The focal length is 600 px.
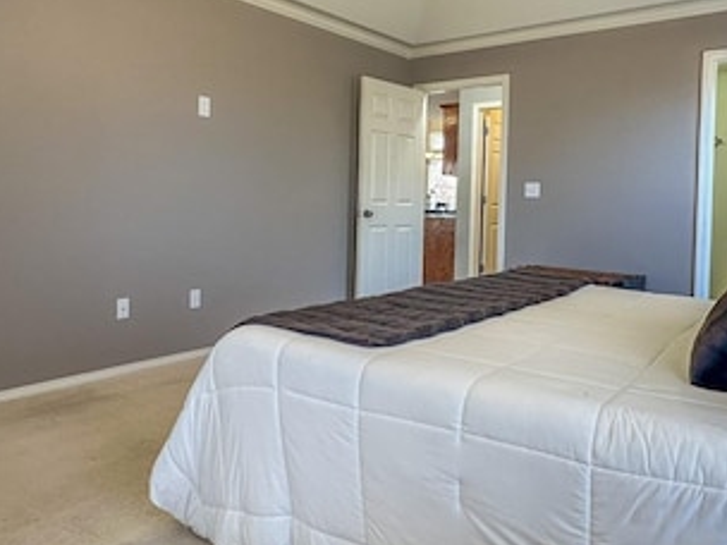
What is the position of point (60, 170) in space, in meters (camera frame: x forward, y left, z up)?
(3.19, 1.63, 0.57)

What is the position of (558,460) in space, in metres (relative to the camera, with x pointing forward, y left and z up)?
(1.14, -0.36, -0.34)

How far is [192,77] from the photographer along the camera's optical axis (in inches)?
146

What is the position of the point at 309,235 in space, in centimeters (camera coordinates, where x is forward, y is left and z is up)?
(467, 42, 32)

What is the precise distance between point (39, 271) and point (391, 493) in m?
2.59

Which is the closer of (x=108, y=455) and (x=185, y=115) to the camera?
(x=108, y=455)

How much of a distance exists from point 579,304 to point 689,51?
2746 mm

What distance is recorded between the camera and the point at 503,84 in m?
4.78

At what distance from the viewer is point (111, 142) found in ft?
11.1

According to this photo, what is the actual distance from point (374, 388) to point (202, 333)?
2.87 metres

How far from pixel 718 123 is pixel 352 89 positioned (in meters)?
3.40

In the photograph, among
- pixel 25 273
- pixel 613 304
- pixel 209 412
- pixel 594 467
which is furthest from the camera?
pixel 25 273

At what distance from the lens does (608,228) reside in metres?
4.41

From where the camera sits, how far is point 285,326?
1673 millimetres

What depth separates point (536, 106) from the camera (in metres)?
4.61

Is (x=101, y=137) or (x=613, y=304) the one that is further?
(x=101, y=137)

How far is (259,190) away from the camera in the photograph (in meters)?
4.25

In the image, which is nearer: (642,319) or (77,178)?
(642,319)

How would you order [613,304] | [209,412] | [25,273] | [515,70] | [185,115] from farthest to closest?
[515,70]
[185,115]
[25,273]
[613,304]
[209,412]

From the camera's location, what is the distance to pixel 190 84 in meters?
3.71

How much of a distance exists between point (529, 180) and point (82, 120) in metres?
3.25

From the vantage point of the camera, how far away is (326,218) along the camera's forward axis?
15.7 ft

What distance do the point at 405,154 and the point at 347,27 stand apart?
1187mm
